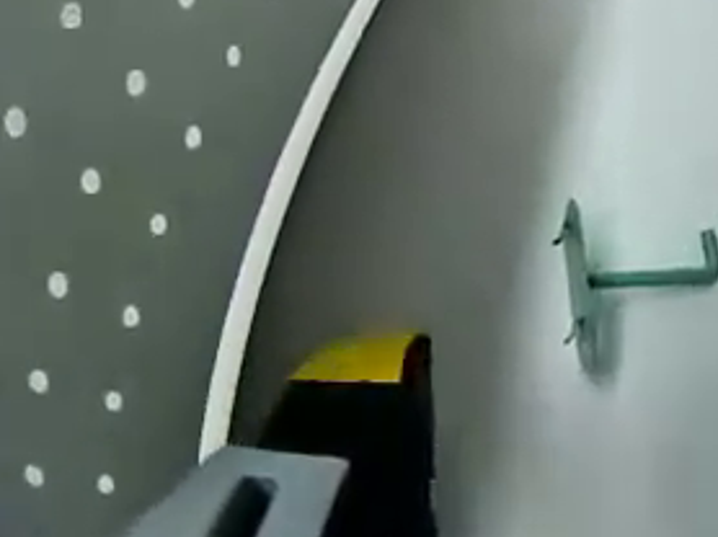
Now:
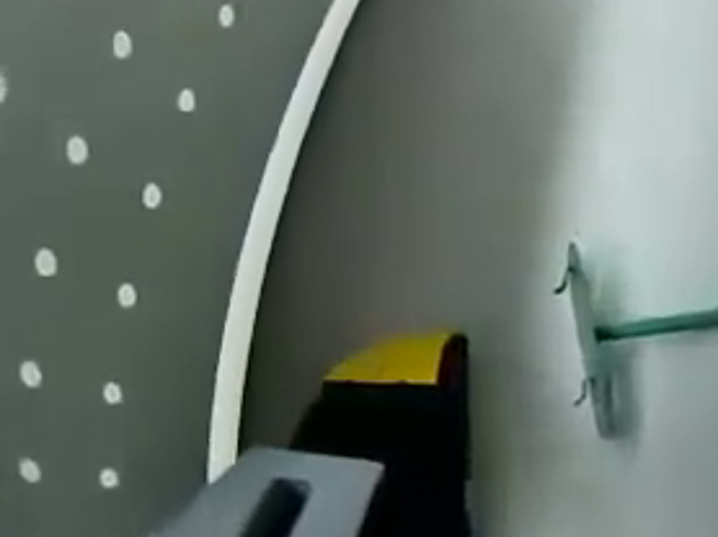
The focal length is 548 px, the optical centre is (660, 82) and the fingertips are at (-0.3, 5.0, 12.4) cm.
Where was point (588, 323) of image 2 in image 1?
[580, 271]
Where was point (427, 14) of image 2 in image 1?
[429, 41]
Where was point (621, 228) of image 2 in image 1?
[612, 195]
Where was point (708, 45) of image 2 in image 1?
[698, 49]
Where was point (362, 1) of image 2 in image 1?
[366, 32]
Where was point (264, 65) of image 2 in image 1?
[269, 97]
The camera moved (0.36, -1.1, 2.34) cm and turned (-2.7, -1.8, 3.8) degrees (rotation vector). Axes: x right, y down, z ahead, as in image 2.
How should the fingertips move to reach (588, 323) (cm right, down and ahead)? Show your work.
Match in image 1: (580, 271)
Lens distortion: too large to triangulate
Depth ≈ 11.4 cm
Right of the camera ≈ -1.6 cm
Down from the camera ≈ 5.4 cm
From the fingertips = (right, down, depth) − fingertips = (-1.6, 5.4, 11.4) − (-0.3, 5.0, 12.4) = (-1.3, 0.4, -1.0) cm
Would the fingertips close on that exact spot? yes
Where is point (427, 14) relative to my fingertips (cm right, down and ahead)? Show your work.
Match in image 1: (429, 41)
Lens distortion: too large to triangulate
Depth ≈ 17.2 cm
Right of the camera ≈ -7.8 cm
Down from the camera ≈ -2.3 cm
From the fingertips = (right, down, depth) − fingertips = (-7.8, -2.3, 17.2) − (-0.3, 5.0, 12.4) = (-7.5, -7.3, 4.8) cm
Would the fingertips close on that exact spot? no
